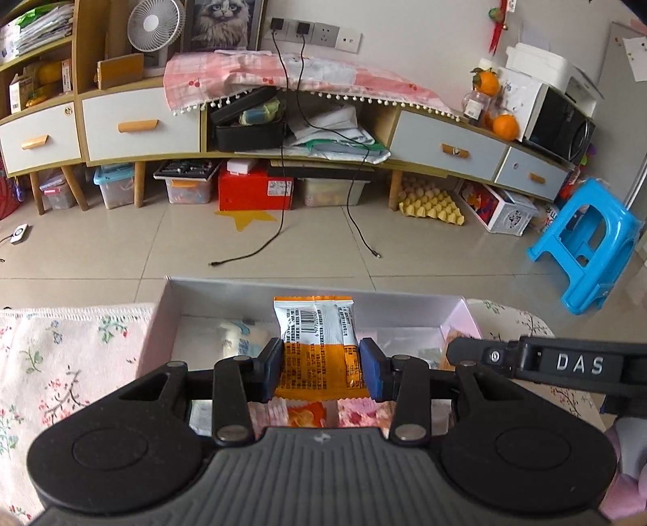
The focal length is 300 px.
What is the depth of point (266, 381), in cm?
10.3
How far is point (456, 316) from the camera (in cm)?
25.4
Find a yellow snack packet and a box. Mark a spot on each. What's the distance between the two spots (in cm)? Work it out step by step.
Yellow snack packet: pixel (320, 367), depth ~ 14.3 cm
Box: pixel (254, 190), depth ~ 86.3 cm
Offset in the image plane ~ 35.6 cm
Depth offset = 86.3 - 14.3 = 72.0 cm
Distance = sqrt(offset in the image plane**2 + depth offset**2) = sqrt(35.6**2 + 72.0**2) = 80.3 cm
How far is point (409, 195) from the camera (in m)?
1.089
